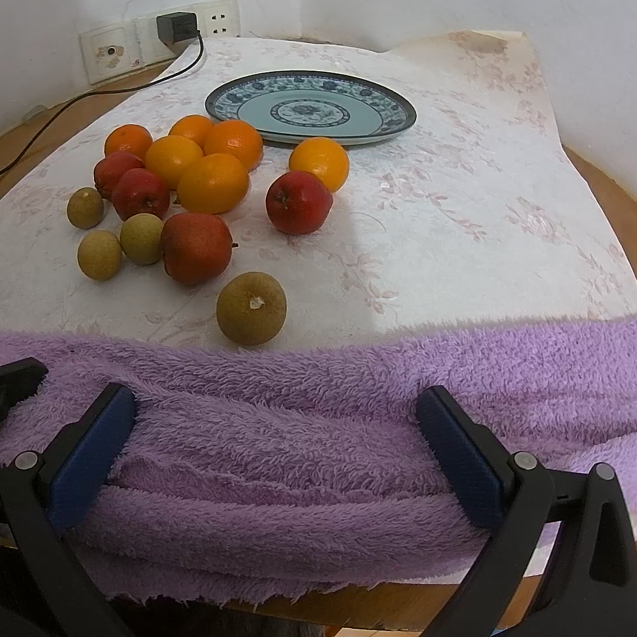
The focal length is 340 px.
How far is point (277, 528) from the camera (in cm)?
6.9
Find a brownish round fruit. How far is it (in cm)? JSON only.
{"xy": [251, 306], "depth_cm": 11.6}
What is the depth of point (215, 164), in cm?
16.3
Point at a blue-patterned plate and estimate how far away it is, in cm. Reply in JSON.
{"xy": [291, 106], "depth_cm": 27.0}
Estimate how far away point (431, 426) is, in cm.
9.2
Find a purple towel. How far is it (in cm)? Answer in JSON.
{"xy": [263, 475], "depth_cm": 8.5}
